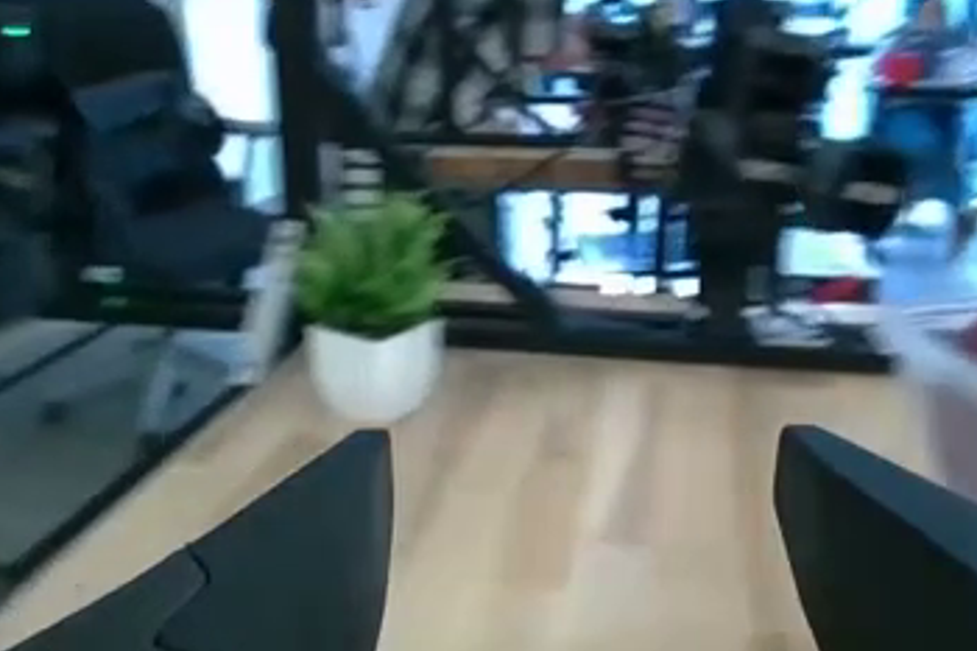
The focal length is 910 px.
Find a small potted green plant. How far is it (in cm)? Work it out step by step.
Position in the image: (369, 280)
Opposite edges: (302, 310), (436, 310)
Apparent span = 436 − 302 = 134 px
Real span ≈ 9.4 cm
Depth = focal length × real span ÷ apparent span = 910 × 9.4 ÷ 134 = 63.8 cm
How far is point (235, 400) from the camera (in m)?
0.689
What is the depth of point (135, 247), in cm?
85.0
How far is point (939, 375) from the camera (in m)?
0.404
